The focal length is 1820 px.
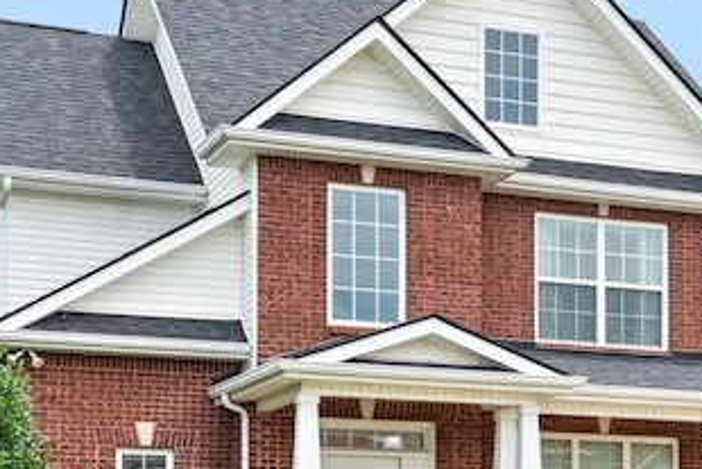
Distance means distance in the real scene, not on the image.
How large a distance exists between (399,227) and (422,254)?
428mm

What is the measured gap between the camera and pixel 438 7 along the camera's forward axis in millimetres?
23694

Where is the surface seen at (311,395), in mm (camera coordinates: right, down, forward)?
(-435, 1763, 19971)

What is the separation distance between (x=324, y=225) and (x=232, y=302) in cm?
147

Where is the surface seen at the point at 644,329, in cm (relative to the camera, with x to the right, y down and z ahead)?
(388, 125, 2394)

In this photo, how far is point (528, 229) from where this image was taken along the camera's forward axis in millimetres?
23522

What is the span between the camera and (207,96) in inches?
946

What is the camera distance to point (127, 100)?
25.4m

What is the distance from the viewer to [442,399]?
20.5 meters

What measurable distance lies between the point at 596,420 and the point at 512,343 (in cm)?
148

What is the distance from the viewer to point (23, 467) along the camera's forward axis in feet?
60.9

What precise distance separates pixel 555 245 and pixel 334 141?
12.4ft

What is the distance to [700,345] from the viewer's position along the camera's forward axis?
2415 centimetres

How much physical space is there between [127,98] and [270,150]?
4587 mm

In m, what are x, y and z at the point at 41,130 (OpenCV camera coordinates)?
(-4.02, -1.35, 24.09)

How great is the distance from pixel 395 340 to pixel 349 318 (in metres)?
1.59

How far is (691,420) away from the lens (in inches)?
876

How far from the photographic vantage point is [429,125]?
22.5 metres
